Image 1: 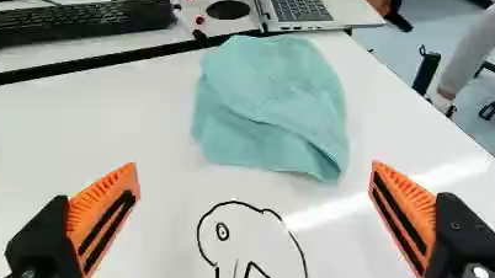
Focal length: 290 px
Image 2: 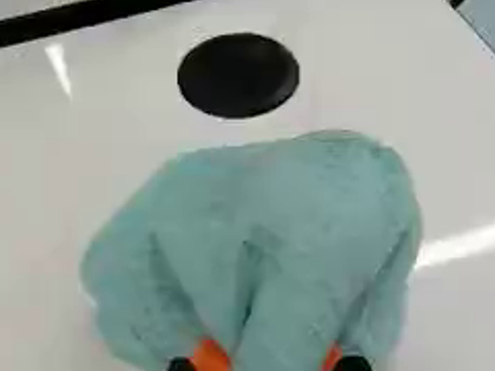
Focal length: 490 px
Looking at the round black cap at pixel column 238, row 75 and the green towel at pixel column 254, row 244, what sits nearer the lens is the green towel.
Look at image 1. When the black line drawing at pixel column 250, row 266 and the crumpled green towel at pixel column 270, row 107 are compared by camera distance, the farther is the crumpled green towel.
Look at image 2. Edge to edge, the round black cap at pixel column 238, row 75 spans 9.0 centimeters.
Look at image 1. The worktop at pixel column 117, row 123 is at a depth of 37.4 centimeters.
